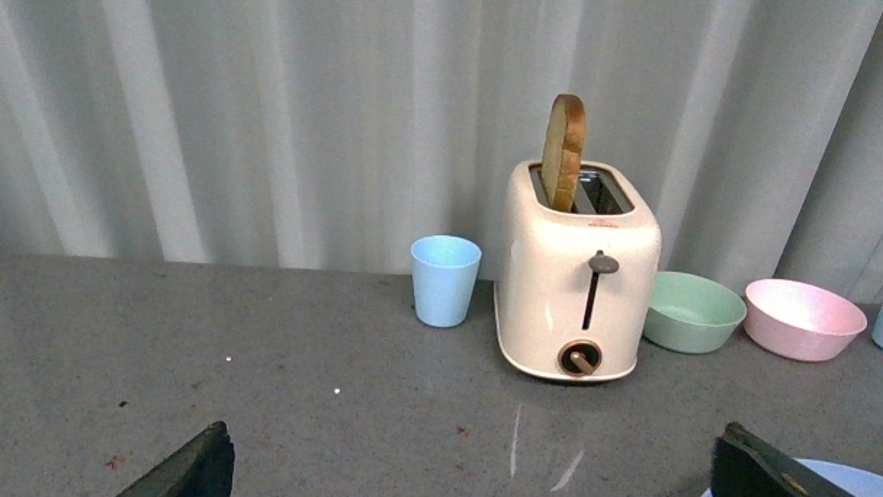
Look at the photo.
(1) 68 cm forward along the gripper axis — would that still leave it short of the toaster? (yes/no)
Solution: No
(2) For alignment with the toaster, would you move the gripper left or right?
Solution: Right
